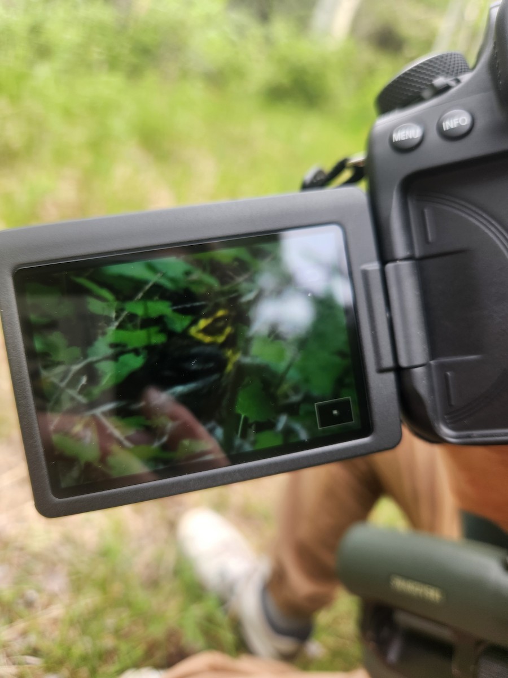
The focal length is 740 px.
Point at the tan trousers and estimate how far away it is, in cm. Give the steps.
Pixel: (349, 505)
Edge pixels: (268, 583), (440, 452)
Size in the image = √((440 − 268)² + (583 − 452)²) = 216 px
Actual size ≈ 26.6 cm
Depth = focal length × actual size ÷ size in the image = 740 × 26.6 ÷ 216 = 91.1 cm
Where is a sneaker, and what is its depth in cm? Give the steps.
Pixel: (233, 579)
Edge pixels: (190, 511), (285, 659)
Size in the image = √((285 − 190)² + (659 − 511)²) = 176 px
Actual size ≈ 25.6 cm
Depth = focal length × actual size ÷ size in the image = 740 × 25.6 ÷ 176 = 107.6 cm
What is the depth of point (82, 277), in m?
0.609
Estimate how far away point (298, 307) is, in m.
0.651
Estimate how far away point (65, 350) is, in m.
0.612
